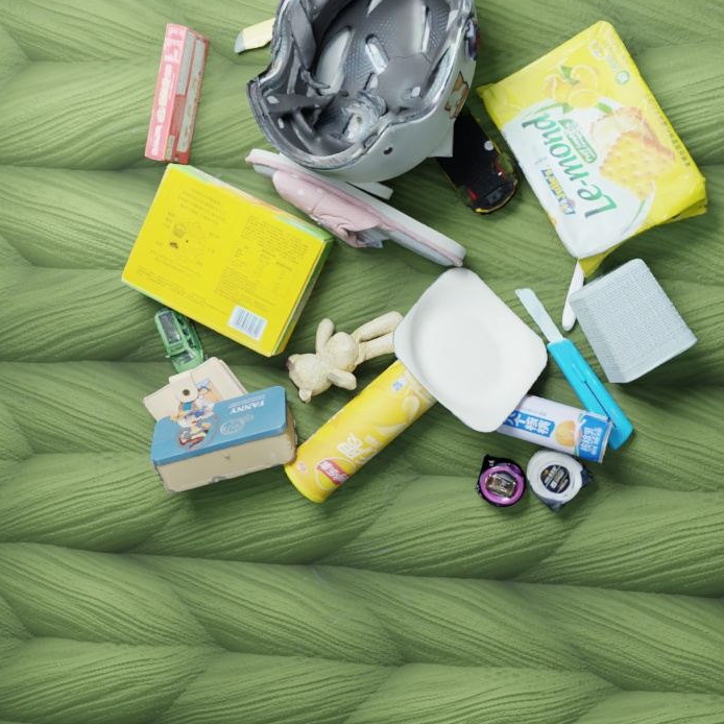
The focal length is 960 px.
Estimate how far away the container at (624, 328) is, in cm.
106.0
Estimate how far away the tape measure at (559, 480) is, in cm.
112.8
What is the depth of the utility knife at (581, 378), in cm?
111.6
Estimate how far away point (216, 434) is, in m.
1.12
